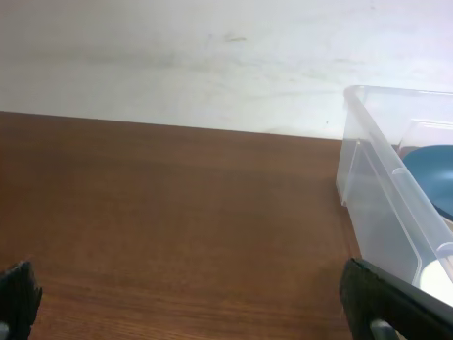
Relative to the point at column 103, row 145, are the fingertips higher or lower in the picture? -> lower
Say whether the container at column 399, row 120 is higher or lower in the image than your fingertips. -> higher
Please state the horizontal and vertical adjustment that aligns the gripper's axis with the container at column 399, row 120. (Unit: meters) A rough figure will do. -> right 0.28 m and down 0.06 m
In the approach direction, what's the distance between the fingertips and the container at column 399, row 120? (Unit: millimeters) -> 339 mm
